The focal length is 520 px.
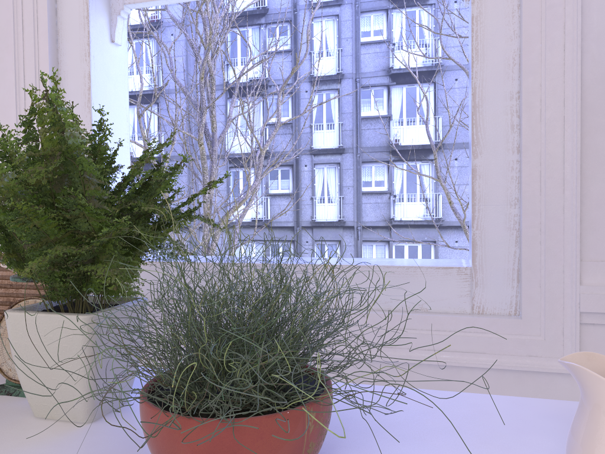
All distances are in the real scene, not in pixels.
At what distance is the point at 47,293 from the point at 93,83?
83 cm

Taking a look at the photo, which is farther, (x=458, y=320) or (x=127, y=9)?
(x=127, y=9)

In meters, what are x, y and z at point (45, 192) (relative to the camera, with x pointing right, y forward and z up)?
(-0.38, 0.77, 0.05)

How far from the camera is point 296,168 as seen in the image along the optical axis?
4759 mm

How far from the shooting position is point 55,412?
81 centimetres

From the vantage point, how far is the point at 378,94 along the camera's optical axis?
4.53 m

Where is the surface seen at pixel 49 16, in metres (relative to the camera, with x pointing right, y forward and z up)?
(-0.71, 1.47, 0.59)

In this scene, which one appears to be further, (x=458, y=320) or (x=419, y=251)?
(x=419, y=251)

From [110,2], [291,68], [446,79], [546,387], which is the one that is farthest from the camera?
[291,68]

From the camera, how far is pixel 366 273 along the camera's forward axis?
128 cm

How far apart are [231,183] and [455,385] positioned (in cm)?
395

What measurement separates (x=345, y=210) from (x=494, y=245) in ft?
11.3

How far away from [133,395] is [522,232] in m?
0.86

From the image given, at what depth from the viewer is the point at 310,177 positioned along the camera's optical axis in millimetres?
4724

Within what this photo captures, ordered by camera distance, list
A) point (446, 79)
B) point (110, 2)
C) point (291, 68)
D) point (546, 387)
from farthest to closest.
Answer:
point (291, 68), point (446, 79), point (110, 2), point (546, 387)

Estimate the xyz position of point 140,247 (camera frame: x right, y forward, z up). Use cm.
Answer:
(-27, 86, -3)

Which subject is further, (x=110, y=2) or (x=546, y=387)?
(x=110, y=2)

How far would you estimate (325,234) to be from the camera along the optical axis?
4.71 m

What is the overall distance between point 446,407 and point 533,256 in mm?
454

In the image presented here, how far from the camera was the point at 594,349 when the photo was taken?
1.11m

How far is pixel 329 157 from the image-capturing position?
4.67 m

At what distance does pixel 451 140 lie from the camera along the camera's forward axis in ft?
14.4

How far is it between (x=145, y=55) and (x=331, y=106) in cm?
196
